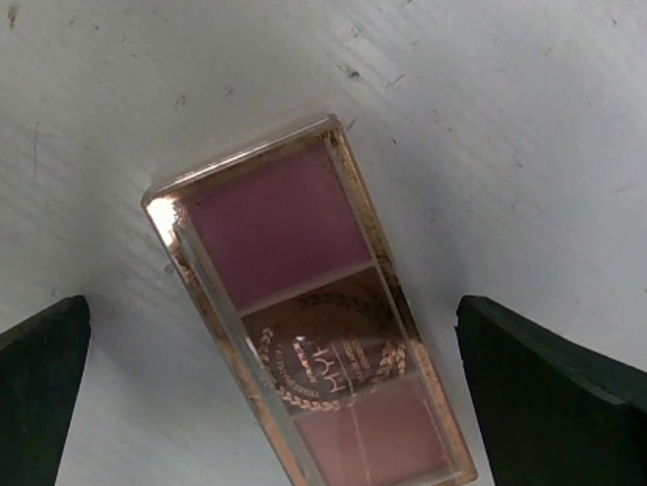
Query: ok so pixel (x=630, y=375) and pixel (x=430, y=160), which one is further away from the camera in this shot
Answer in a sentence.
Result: Pixel (x=430, y=160), it's more distant.
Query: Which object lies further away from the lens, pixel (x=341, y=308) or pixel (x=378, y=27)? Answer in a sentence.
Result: Pixel (x=341, y=308) lies farther out.
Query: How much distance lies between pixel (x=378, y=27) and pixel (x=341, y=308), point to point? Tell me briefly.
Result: Roughly 6.5 cm.
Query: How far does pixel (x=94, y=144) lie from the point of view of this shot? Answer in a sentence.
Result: Pixel (x=94, y=144) sits about 13.1 cm away.
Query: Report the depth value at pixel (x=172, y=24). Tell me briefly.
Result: Roughly 12.3 cm.
